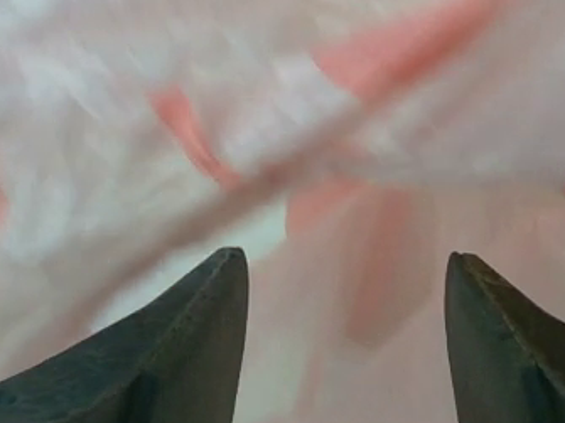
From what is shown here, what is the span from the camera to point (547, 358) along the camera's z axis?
86mm

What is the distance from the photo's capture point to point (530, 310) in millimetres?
105

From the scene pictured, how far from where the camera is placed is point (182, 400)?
97mm

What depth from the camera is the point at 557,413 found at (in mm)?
70

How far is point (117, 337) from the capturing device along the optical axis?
0.10 meters

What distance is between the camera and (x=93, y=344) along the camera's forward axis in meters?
0.10

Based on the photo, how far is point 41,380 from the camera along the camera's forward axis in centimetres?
8.5

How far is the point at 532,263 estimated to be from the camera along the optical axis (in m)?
0.23
